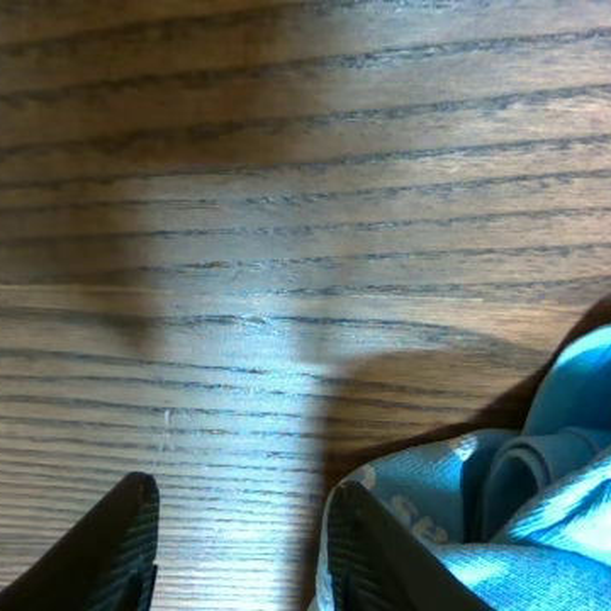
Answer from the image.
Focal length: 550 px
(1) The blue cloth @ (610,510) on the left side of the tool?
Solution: No.
